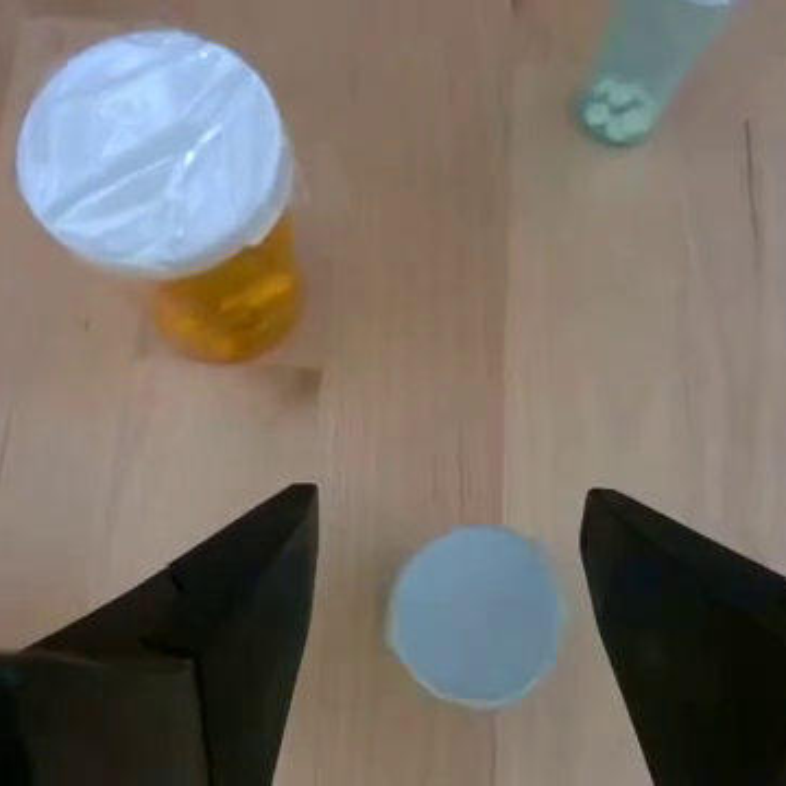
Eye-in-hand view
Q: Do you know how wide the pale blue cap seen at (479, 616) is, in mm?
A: About 27 mm
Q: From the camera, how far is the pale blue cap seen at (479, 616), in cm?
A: About 10.8 cm
